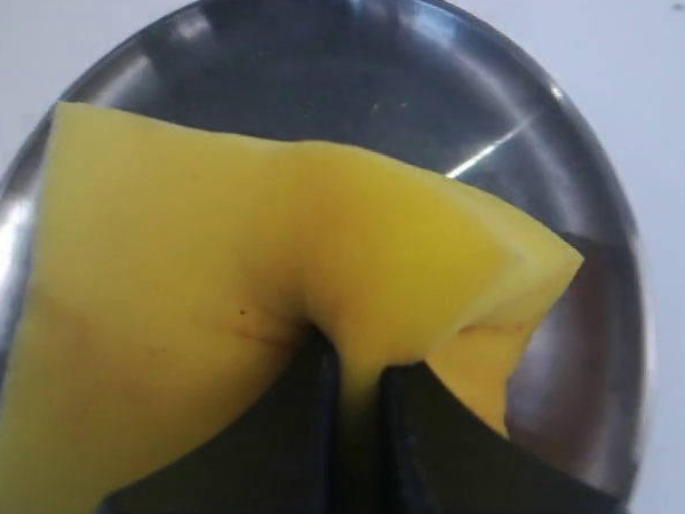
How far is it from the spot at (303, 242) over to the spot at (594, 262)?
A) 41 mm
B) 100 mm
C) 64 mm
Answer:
B
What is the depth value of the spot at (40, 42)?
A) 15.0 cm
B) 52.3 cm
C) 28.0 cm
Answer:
C
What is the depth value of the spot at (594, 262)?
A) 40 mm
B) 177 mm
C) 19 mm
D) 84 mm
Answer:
B
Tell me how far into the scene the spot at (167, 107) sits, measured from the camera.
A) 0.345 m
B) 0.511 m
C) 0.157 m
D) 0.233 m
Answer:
D
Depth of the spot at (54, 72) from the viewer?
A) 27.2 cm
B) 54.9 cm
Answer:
A
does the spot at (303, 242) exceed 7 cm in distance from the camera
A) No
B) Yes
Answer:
B
